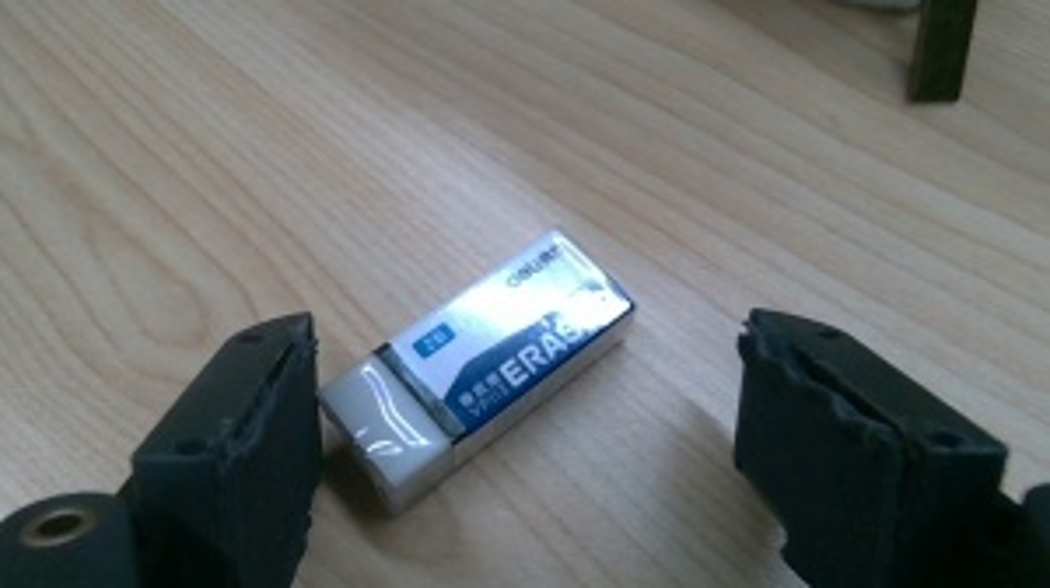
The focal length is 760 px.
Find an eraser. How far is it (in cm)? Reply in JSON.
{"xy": [435, 393], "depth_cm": 8.9}
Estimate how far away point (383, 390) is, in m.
0.087
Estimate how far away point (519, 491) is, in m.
0.106
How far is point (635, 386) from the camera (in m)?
0.113
